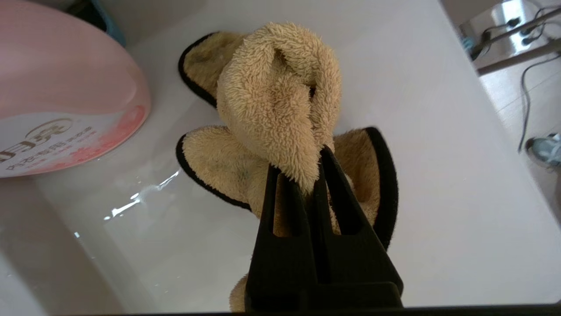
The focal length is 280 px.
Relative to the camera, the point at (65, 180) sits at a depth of 8.9 inches.
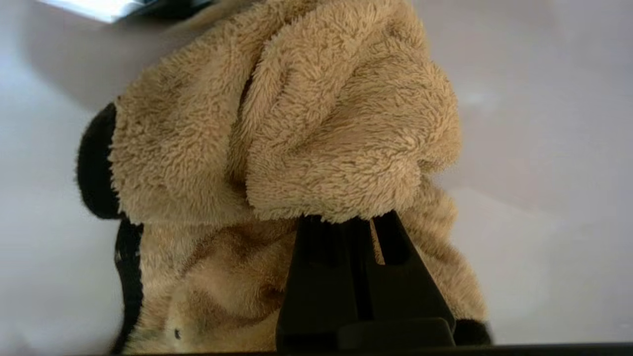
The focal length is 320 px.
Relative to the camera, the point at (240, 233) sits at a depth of 4.7 inches.
